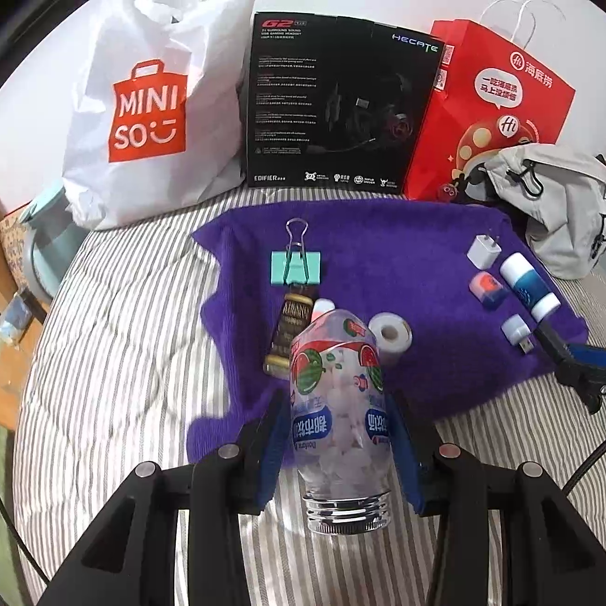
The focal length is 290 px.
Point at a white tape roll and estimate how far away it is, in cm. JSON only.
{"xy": [393, 333], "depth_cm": 19.1}
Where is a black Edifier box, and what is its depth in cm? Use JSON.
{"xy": [341, 89], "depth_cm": 23.6}
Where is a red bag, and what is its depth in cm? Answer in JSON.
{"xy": [509, 116], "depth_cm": 24.2}
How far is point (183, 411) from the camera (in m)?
0.169
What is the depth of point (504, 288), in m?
0.249
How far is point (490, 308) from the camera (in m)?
0.252
